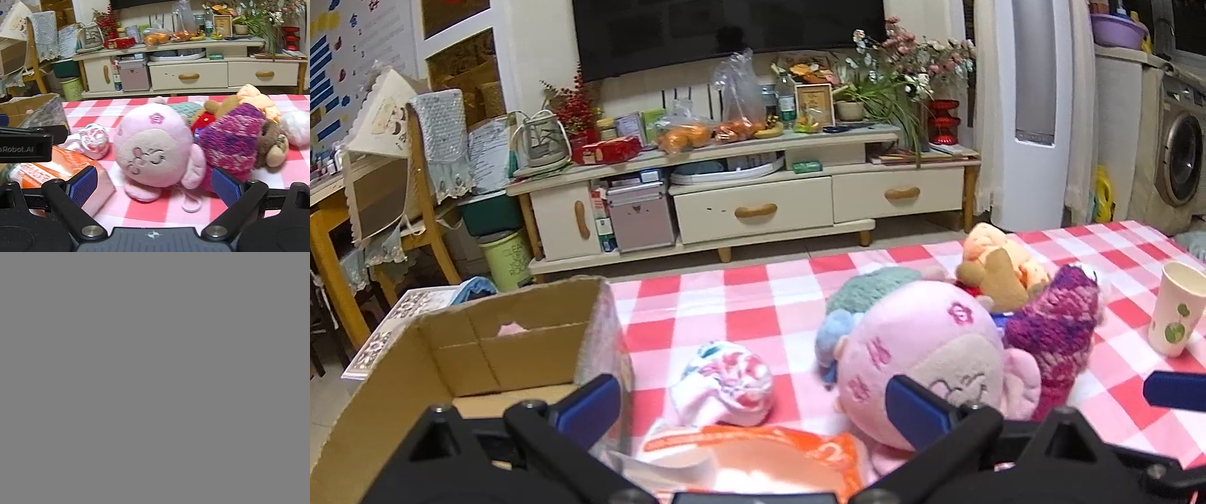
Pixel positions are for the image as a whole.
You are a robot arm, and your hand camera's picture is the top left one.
Less than 0.9 m between the lens and pixel (47, 31)? Write 1 for yes and 0 for no. -> 0
For my depth test, please say which of pixel (137, 88) and pixel (152, 132) is the farther object. -> pixel (137, 88)
Has pixel (284, 7) got more than 0.6 m of space between it and the camera? Write 1 for yes and 0 for no. -> 1
I'd like to know how much farther pixel (36, 39) is than pixel (186, 195) from where the camera is. (Unit: meters) -> 1.02
